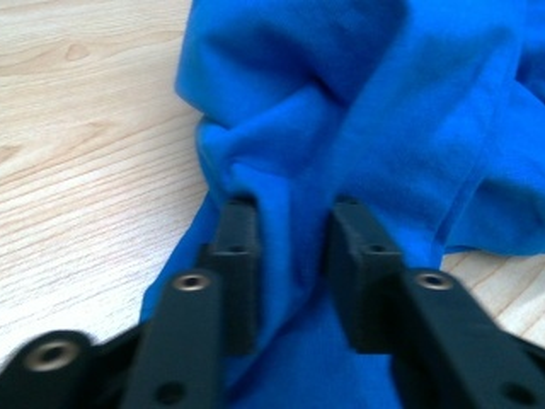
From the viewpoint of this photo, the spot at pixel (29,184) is 5.2 inches away.
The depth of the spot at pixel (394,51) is 3.6 inches.
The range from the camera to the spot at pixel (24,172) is 5.3 inches.
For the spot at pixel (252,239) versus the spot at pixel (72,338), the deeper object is the spot at pixel (252,239).
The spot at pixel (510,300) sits 5.3 inches from the camera.
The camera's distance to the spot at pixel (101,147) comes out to 5.8 inches.
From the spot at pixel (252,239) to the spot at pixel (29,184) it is 4.0 inches.
